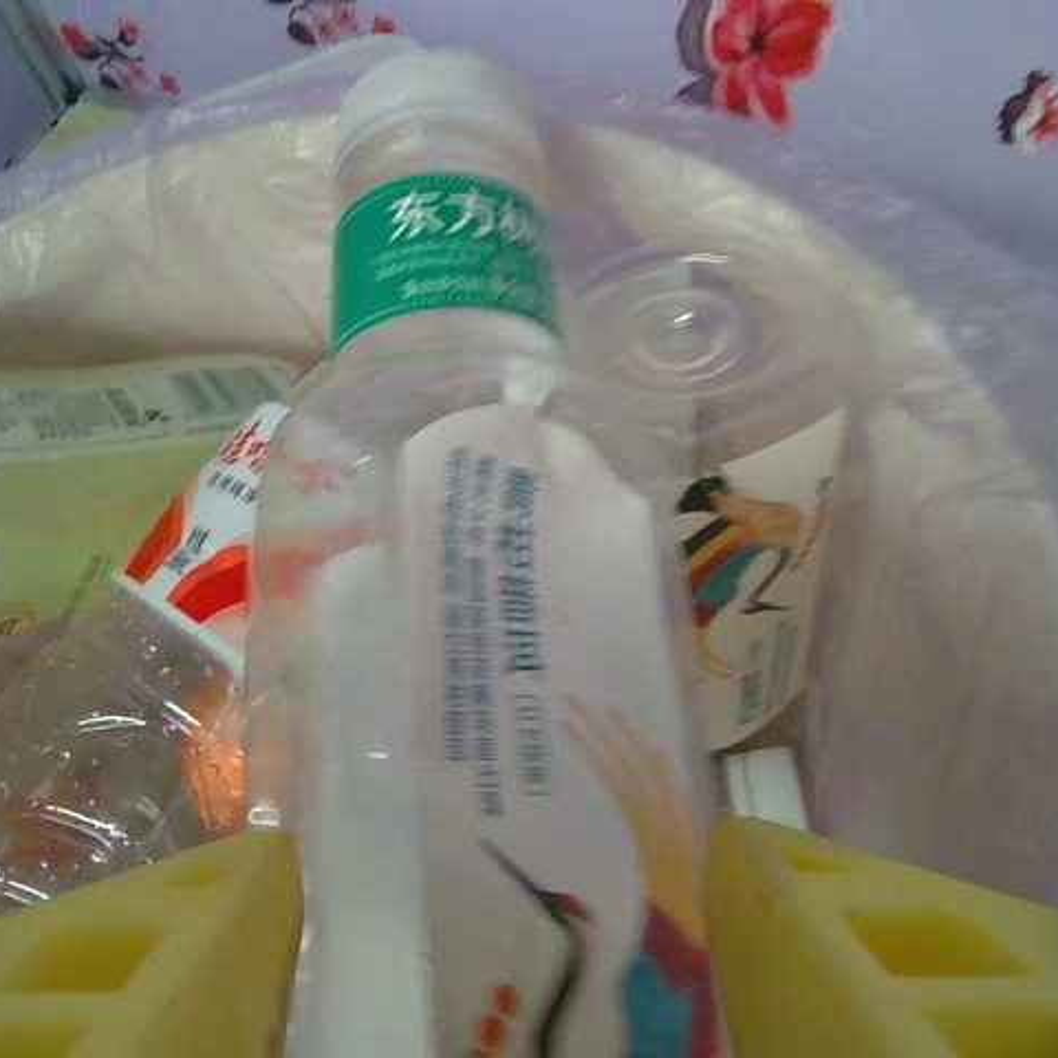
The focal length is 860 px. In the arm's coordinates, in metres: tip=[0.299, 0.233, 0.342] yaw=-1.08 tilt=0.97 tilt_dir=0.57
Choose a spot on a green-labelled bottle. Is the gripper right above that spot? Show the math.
Green-labelled bottle: at (459, 552)
Going straight down, the gripper lands at: (505, 870)
Offset right in the image ≈ -0.004 m
Offset up in the image ≈ 0.039 m
Image right, in the arm's axes = (cos(yaw), sin(yaw)) = (cos(-1.08), sin(-1.08)) = (0.471, -0.882)
Image up, in the arm's axes = (-sin(yaw), cos(yaw)) = (0.882, 0.471)
Move = offset right × image right + offset up × image up = -0.004 × (0.471, -0.882) + 0.039 × (0.882, 0.471) = (0.033, 0.022) m
Target = tip + move = (0.299, 0.233) + (0.033, 0.022) = (0.332, 0.255) m
Length of the move = √(0.033² + 0.022²) = 0.040 m
Lined up (within 0.02 m)? 0.040 ≥ 0.02, so no
